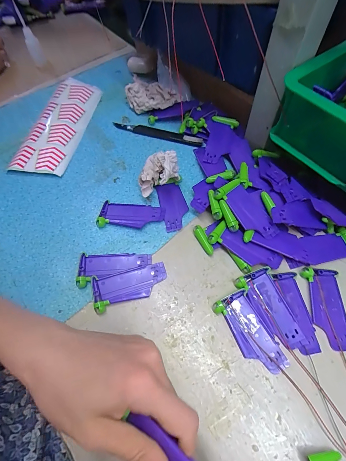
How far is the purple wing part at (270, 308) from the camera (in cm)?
28.5
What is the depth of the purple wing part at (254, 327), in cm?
27.8
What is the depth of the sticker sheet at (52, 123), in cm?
45.3
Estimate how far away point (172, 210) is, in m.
0.36
